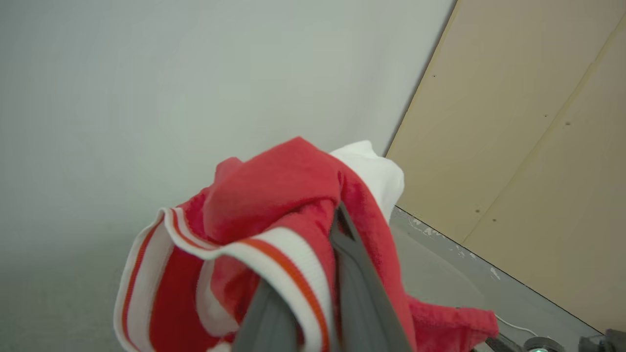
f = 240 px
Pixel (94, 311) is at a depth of 24.7 centimeters.
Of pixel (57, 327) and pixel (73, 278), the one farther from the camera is pixel (73, 278).
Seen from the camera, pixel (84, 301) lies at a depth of 25.4 centimeters.
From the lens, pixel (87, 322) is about 23.5 centimeters away.
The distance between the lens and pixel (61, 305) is 24.5 centimeters.
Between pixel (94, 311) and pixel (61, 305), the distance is 3.8 centimeters.
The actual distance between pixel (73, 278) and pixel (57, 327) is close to 7.0 centimeters.
